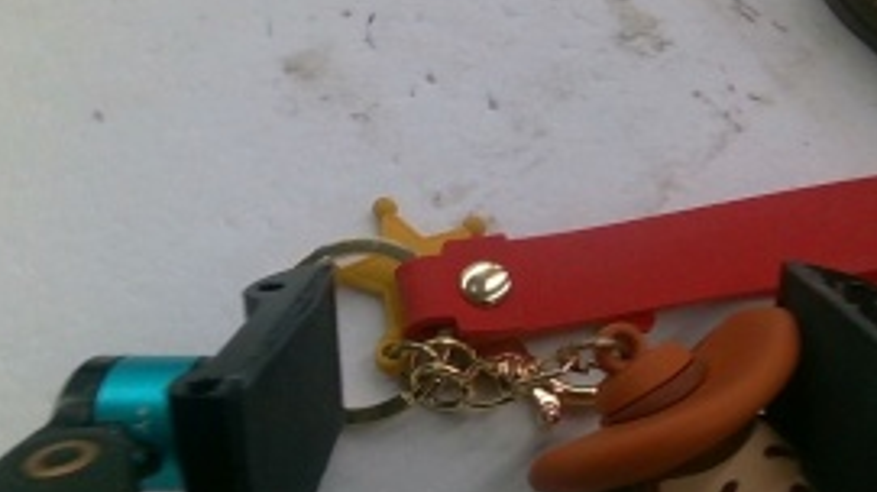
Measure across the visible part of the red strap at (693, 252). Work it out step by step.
True size ≈ 1.6 cm
Opposite edges: (688, 213), (700, 299)
Size in the image = √((700 - 688)² + (299 - 213)²) = 87 px
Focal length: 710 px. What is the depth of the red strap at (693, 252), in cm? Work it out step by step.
Distance = focal length · true size / size in the image = 710 · 1.6 / 87 = 13.1 cm
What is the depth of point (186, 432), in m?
0.064
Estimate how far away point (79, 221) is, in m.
0.119
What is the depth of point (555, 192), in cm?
13.6
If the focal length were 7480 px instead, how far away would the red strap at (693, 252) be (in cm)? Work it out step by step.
Distance = focal length · true size / size in the image = 7480 · 1.6 / 87 = 137.6 cm
